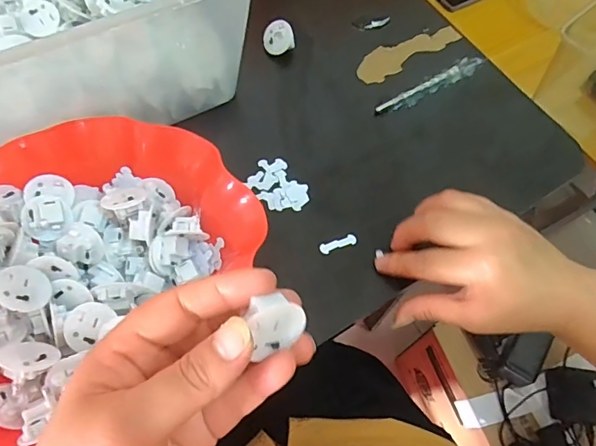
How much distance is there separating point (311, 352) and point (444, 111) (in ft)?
1.079

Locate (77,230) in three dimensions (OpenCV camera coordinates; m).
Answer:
(-0.154, 0.006, 0.325)

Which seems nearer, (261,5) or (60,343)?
(60,343)

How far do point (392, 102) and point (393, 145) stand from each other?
0.047 meters

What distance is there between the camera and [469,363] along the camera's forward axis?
80.5cm

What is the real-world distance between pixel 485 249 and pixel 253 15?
14.12 inches

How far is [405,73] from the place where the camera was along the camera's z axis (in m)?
0.475

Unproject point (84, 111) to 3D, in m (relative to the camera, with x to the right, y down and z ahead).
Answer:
(-0.175, -0.092, 0.383)

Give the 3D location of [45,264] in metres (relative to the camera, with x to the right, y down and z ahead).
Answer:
(-0.166, 0.027, 0.305)

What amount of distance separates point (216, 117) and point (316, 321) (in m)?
0.218

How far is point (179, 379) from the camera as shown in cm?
18.0

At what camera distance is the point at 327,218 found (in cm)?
39.6

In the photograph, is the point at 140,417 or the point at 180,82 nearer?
the point at 140,417

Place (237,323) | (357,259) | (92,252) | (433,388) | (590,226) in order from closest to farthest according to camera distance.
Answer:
(237,323) < (92,252) < (357,259) < (433,388) < (590,226)

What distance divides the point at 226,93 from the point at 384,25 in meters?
0.202

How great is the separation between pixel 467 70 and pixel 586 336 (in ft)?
0.938

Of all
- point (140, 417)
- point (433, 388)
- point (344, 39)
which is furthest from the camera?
point (433, 388)

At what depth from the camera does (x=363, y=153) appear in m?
0.431

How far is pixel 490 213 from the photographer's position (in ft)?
1.088

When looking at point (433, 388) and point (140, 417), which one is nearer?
point (140, 417)

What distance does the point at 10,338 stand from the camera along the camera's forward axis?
0.282 meters

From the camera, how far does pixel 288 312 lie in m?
0.207

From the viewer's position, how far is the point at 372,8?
1.708 ft
